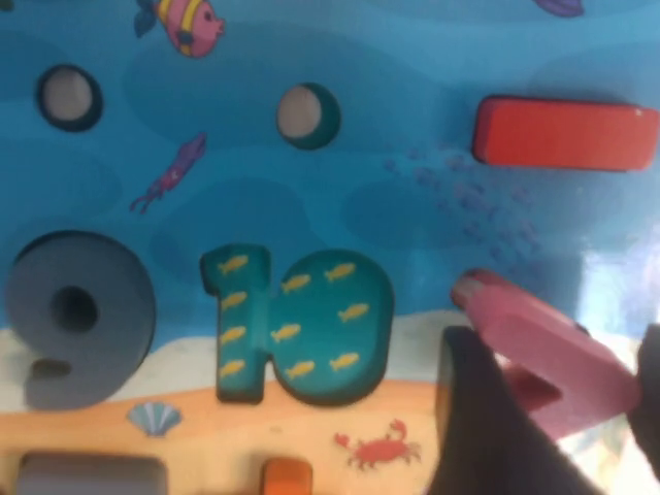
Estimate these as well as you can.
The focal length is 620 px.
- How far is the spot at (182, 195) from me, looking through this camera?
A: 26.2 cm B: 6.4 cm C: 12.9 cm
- C
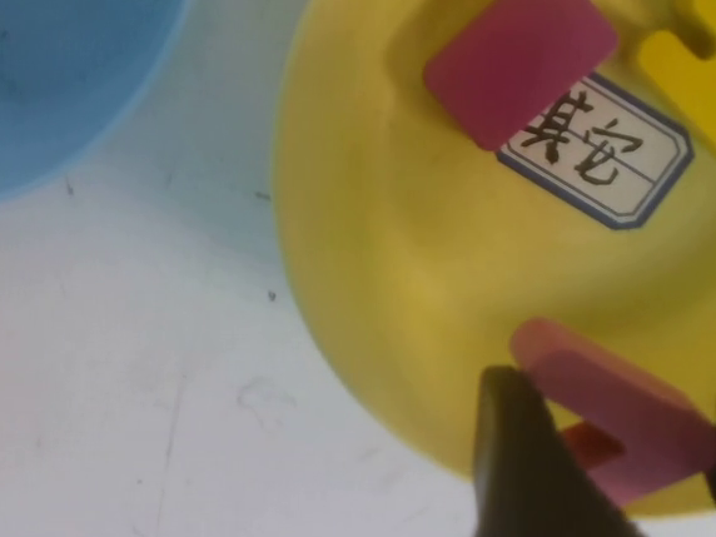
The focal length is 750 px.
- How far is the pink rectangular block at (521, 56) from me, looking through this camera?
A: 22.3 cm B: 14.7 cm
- B
